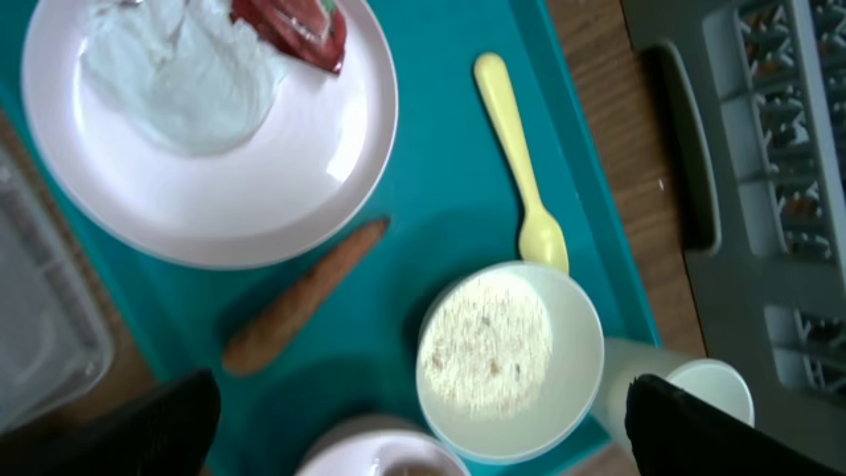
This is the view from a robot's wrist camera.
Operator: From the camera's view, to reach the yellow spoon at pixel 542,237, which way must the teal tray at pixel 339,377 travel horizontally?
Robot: right
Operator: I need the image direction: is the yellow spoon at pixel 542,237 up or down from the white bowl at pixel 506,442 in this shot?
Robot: up
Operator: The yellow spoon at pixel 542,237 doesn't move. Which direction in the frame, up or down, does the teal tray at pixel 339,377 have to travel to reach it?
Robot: up
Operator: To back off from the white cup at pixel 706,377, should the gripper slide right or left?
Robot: left
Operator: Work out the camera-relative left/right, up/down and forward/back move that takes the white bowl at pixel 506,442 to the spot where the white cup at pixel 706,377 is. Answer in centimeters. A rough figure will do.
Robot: right: 11, up: 5, back: 2
